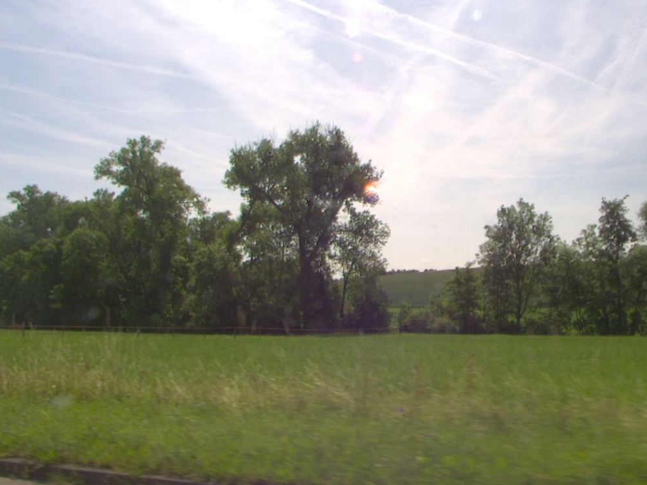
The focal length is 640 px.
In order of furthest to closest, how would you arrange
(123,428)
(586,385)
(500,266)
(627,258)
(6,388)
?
(500,266) > (627,258) > (586,385) > (6,388) > (123,428)

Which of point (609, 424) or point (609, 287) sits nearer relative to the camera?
point (609, 424)

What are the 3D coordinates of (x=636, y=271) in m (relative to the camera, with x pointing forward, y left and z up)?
(71.31, -36.50, -3.15)

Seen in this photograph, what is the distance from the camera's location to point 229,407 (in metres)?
7.80

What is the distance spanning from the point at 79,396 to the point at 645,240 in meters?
70.5

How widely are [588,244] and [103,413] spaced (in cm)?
7522

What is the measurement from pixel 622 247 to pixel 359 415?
7184 centimetres

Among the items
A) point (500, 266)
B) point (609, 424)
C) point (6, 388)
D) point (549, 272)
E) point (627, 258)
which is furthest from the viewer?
point (500, 266)

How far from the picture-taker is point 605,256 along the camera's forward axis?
68.3 m

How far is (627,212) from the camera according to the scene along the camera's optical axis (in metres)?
70.7

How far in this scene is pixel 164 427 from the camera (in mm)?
6661

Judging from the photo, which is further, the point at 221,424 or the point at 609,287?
the point at 609,287

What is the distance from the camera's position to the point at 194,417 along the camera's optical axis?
734 cm

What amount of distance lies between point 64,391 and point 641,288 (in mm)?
71761

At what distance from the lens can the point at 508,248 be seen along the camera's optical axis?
78.0 m

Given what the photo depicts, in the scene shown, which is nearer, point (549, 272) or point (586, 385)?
point (586, 385)

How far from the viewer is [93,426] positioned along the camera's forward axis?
671cm

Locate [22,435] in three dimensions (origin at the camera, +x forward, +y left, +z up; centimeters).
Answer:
(651, 297, -185)

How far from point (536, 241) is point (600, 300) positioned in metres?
11.5

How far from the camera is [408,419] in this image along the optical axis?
673 centimetres

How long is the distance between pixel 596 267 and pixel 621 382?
60742 millimetres

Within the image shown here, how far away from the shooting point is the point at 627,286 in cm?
7178

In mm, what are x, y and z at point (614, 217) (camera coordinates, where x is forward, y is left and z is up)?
(71293, -33506, 2788)
